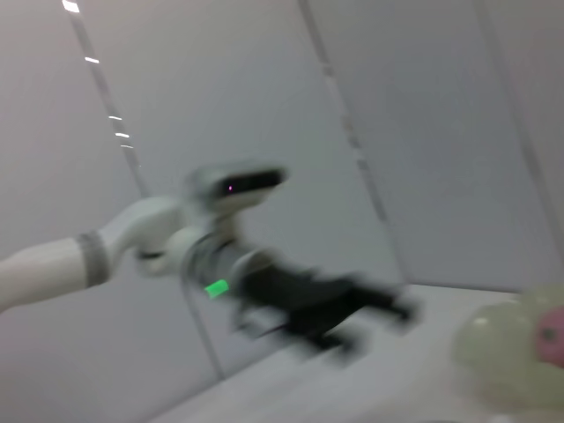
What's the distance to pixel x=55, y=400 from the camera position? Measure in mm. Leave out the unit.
900
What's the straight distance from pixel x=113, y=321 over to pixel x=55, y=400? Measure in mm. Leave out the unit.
154
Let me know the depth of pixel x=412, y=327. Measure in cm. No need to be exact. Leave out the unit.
85
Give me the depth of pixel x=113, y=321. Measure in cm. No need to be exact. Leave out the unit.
93
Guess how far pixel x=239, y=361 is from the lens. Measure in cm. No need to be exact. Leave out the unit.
99
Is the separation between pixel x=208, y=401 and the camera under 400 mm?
no
